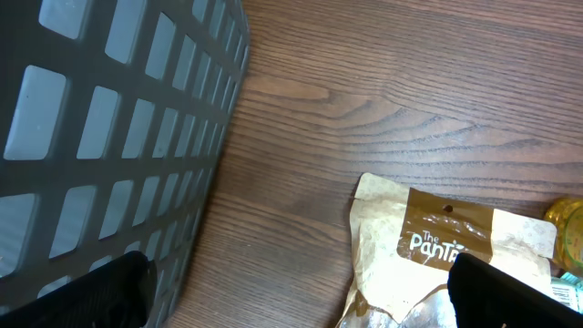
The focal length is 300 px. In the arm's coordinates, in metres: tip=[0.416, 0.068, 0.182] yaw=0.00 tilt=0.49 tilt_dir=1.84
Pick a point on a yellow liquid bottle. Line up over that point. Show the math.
Yellow liquid bottle: pixel (563, 214)
Where the gripper would land: (319, 204)
Error right in the image ≈ 0.193 m
Error up in the image ≈ -0.001 m
Image right, in the arm's axes = (cos(yaw), sin(yaw)) = (cos(0.00), sin(0.00)) = (1.000, 0.000)
Image up, in the arm's axes = (-sin(yaw), cos(yaw)) = (0.000, 1.000)
Move = error right × image right + error up × image up = 0.193 × (1.000, 0.000) + (-0.001) × (0.000, 1.000) = (0.193, -0.001) m
Goal = tip + move = (0.416, 0.068) + (0.193, -0.001) = (0.609, 0.067) m
Distance to move = √(0.193² + (-0.001)²) = 0.193 m
Already lined up (within 0.02 m)? 0.193 ≥ 0.02, so no
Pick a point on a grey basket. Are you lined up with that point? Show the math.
Grey basket: pixel (124, 68)
Where the gripper would land: (319, 204)
Error right in the image ≈ -0.067 m
Error up in the image ≈ 0.071 m
Image right, in the arm's axes = (cos(yaw), sin(yaw)) = (cos(0.00), sin(0.00)) = (1.000, 0.000)
Image up, in the arm's axes = (-sin(yaw), cos(yaw)) = (0.000, 1.000)
Move = error right × image right + error up × image up = -0.067 × (1.000, 0.000) + 0.071 × (0.000, 1.000) = (-0.067, 0.071) m
Goal = tip + move = (0.416, 0.068) + (-0.067, 0.071) = (0.349, 0.139) m
Distance to move = √((-0.067)² + 0.071²) = 0.098 m
Lined up (within 0.02 m)? 0.098 ≥ 0.02, so no
